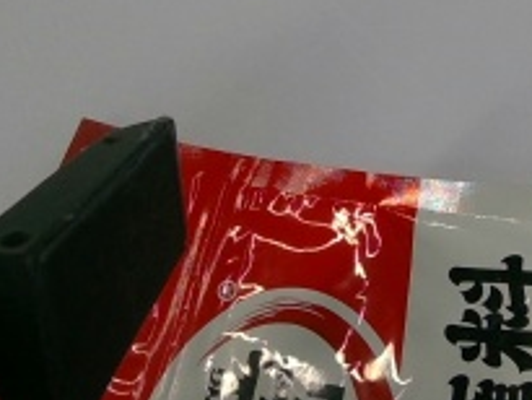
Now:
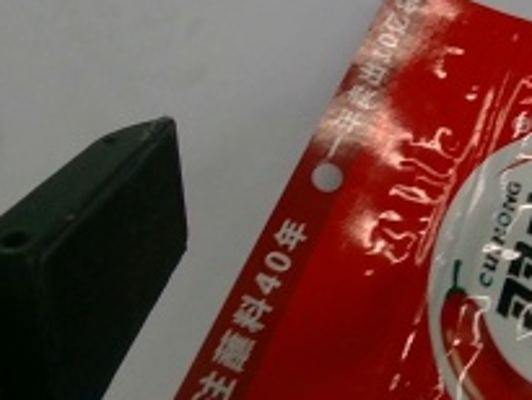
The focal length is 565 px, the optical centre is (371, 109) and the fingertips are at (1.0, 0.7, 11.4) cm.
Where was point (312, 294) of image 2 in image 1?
out of view
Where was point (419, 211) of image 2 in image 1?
out of view
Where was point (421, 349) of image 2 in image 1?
out of view
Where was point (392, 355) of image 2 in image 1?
out of view
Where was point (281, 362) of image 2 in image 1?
out of view
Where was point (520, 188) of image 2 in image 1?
[223, 375]
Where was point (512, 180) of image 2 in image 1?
[215, 366]
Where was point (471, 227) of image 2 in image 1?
out of view
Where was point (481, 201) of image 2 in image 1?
out of view
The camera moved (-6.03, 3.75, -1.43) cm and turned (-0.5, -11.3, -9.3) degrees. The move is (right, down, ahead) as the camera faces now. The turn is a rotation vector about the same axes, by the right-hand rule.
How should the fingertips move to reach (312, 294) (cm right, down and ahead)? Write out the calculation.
Same point in image 1: out of view, so can't triangulate
Estimated depth ≈ 13.8 cm
Right of the camera = (x − centre x) × depth ÷ focal length = (312 − 371) × 13.8 ÷ 565 = -1.4 cm
Down from the camera = (y − centre y) × depth ÷ focal length = (294 − 109) × 13.8 ÷ 565 = 4.5 cm
Offset = (right, down, depth) − fingertips = (-1.4, 4.5, 13.8) − (1.0, 0.7, 11.4) = (-2.4, 3.8, 2.4) cm
Is that point where the fingertips would close? no
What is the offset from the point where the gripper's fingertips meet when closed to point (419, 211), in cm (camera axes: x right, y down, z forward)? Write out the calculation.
Same point in image 1: out of view, so can't triangulate
Estimated depth ≈ 15.3 cm
Right of the camera = (x − centre x) × depth ÷ focal length = (419 − 371) × 15.3 ÷ 565 = 1.3 cm
Down from the camera = (y − centre y) × depth ÷ focal length = (211 − 109) × 15.3 ÷ 565 = 2.8 cm
Offset = (right, down, depth) − fingertips = (1.3, 2.8, 15.3) − (1.0, 0.7, 11.4) = (0.3, 2.1, 3.9) cm
Is that point where the fingertips would close? no
